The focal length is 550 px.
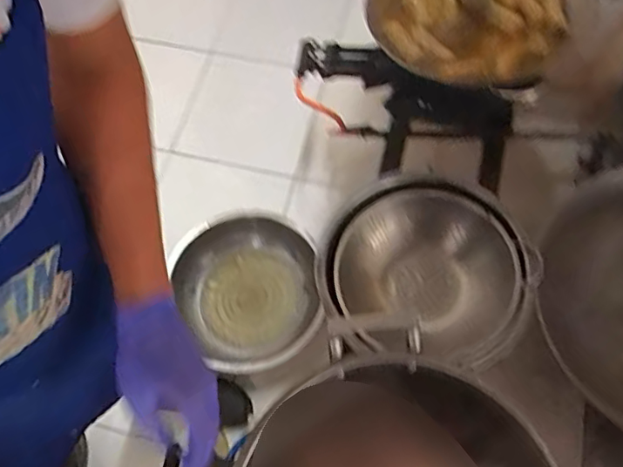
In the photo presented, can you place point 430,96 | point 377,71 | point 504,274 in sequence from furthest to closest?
point 377,71 > point 430,96 > point 504,274

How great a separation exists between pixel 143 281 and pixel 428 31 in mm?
883

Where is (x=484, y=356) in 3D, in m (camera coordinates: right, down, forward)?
(0.340, 0.241, 1.073)

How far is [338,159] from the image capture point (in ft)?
5.01

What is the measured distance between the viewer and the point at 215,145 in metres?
1.57

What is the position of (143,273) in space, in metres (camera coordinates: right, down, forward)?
(-0.159, 0.037, 0.518)

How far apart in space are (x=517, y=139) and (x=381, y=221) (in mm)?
505

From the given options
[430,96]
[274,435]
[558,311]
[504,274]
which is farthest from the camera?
[558,311]

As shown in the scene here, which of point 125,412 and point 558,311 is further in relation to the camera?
point 558,311

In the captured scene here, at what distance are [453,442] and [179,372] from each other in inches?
16.86

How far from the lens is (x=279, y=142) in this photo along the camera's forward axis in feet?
5.17

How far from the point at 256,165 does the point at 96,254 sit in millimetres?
1067

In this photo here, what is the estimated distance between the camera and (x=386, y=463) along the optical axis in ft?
2.60

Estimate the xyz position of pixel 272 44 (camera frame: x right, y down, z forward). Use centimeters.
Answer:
(-12.1, -58.0, 168.6)

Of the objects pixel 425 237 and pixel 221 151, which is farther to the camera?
pixel 221 151

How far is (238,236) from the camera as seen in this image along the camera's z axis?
4.358 feet

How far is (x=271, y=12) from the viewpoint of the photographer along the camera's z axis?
5.728 ft

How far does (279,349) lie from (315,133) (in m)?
0.61

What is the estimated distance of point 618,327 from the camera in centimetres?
132.6

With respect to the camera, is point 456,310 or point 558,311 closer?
point 456,310

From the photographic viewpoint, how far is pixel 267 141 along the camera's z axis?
1573mm

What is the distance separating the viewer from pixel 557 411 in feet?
3.95

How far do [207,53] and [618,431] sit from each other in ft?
4.78
